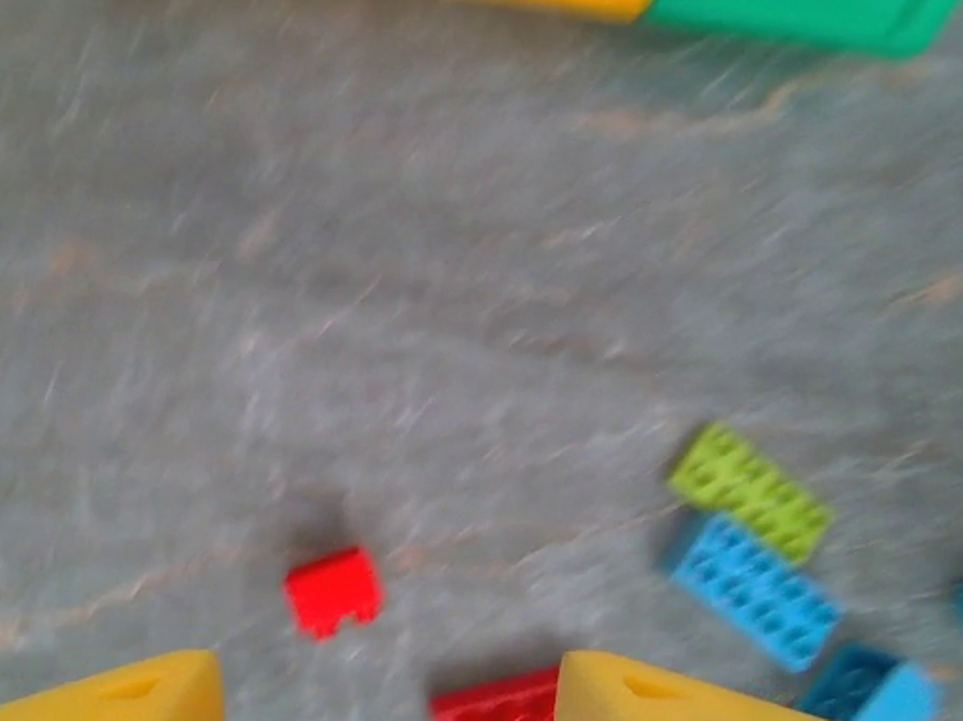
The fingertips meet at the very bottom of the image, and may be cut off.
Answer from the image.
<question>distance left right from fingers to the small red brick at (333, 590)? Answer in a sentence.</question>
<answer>To line the gripper up with the small red brick at (333, 590), it needs to move 2.0 centimetres to the left.</answer>
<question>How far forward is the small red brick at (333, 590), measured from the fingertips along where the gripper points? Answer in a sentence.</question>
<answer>The approach-axis offset between the TCP and the small red brick at (333, 590) is 13.8 centimetres.</answer>
